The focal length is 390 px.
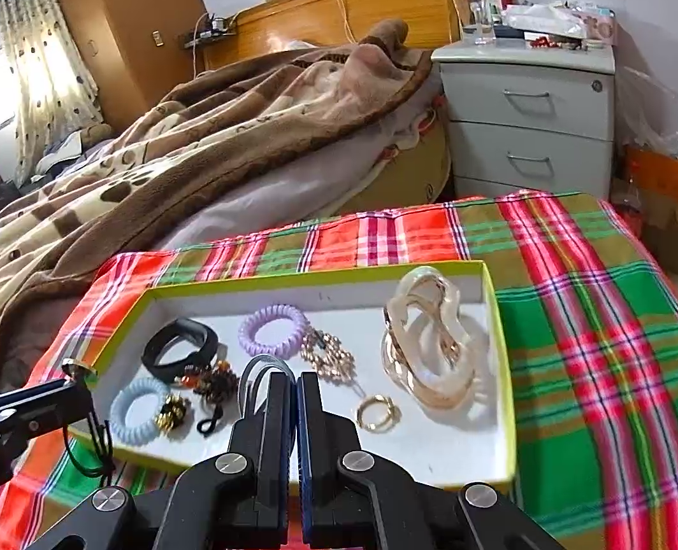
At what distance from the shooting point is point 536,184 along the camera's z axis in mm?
771

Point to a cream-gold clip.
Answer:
(430, 355)

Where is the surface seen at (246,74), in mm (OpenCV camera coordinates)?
(-313, -725, 1253)

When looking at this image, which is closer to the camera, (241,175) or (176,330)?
(176,330)

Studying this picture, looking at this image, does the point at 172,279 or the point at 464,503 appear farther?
the point at 172,279

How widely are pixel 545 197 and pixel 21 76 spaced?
2.684 metres

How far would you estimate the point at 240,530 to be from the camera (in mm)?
61

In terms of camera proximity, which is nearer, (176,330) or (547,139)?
(176,330)

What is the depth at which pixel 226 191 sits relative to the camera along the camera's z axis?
1.882 ft

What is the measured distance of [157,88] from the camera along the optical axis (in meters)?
1.681

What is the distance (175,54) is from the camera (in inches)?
66.06

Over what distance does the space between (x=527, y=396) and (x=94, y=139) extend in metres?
2.508

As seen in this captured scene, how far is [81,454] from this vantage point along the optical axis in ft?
0.713

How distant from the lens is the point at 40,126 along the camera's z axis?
5.863 feet

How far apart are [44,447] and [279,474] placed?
27.8 centimetres

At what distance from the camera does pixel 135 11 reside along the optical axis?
144.6 centimetres

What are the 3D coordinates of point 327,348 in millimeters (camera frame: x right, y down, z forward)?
(-7, 48, 253)

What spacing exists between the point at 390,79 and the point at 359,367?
72.9cm

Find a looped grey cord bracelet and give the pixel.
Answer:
(261, 367)
